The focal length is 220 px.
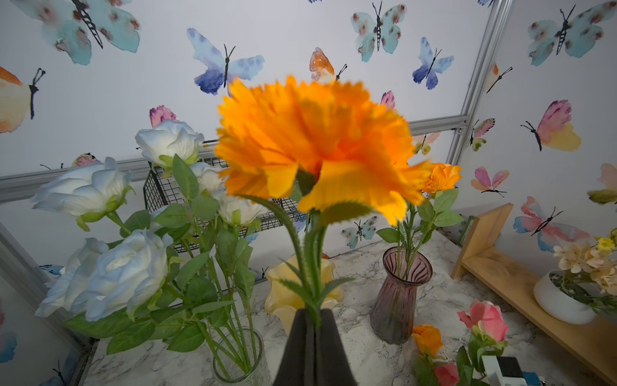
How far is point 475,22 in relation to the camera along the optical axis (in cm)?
60.1

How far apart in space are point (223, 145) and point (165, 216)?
0.283 meters

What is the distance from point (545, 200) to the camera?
24.37 inches

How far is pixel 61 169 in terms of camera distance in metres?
0.390

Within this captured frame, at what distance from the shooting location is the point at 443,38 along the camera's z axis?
0.587 meters

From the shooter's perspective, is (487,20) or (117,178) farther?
(487,20)

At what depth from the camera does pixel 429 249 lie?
792 mm

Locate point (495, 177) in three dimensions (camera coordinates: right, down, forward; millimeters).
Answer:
(622, -62, 732)

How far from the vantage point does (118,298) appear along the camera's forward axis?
0.626 ft

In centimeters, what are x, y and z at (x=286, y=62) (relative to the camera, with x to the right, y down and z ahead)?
(-5.4, -27.0, 46.6)

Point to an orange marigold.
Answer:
[313,147]

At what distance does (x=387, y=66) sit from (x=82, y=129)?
2.183 feet

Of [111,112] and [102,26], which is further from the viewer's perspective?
[111,112]

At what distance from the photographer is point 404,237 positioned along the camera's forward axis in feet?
1.504

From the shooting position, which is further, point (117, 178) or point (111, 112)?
point (111, 112)

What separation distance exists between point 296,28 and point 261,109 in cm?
48.2

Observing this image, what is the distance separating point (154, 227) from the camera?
11.43 inches

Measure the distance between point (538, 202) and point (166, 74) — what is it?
99.2cm
